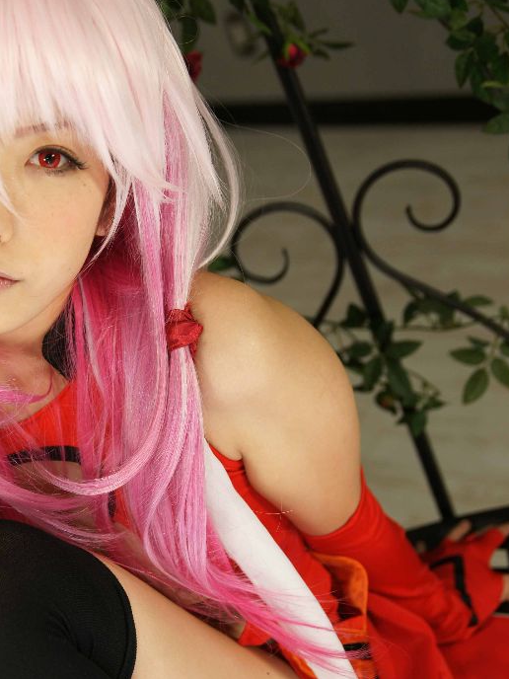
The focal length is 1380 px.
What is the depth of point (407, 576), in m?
0.97
